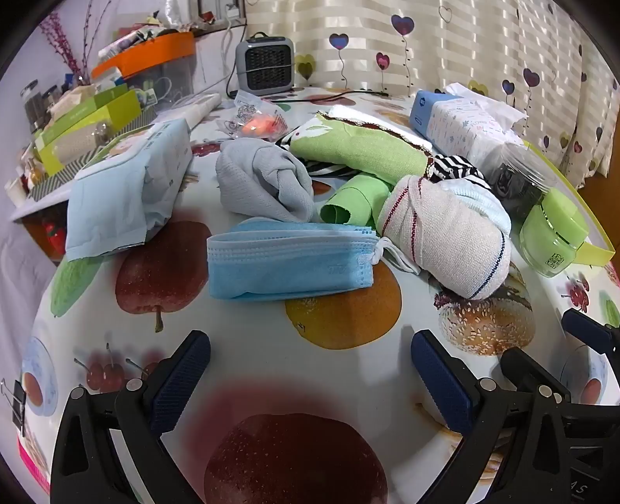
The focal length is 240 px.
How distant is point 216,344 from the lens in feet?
0.360

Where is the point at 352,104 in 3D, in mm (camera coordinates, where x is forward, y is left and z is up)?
(364, -75, 262)

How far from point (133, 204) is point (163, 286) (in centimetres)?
5.6

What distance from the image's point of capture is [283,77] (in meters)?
0.399

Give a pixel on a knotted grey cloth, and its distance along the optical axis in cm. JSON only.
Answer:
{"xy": [263, 180], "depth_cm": 13.1}

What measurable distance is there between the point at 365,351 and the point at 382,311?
2.4 cm

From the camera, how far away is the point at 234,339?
11.2 centimetres

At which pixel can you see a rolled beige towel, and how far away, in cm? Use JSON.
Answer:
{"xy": [446, 237], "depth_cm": 10.3}

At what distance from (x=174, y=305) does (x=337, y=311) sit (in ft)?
0.309

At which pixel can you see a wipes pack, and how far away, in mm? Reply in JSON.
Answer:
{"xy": [130, 194], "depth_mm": 119}

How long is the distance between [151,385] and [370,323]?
4.07 inches

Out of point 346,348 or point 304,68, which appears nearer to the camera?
point 346,348

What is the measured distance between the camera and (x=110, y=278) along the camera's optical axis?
0.444 feet

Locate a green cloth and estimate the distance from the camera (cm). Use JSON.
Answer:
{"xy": [361, 153], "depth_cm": 16.0}

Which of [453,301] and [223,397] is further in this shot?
[453,301]

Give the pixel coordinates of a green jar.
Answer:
[552,237]

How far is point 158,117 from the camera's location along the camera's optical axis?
0.430 m

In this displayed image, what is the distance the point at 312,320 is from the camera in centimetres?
11.9

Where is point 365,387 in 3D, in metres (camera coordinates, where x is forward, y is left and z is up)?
(0.096, -0.025, -0.062)

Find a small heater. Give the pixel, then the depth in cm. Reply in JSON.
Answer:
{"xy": [267, 63], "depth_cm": 36.4}

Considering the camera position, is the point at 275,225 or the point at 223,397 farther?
the point at 275,225

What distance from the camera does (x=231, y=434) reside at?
0.265ft

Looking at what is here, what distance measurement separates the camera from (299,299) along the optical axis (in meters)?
0.127
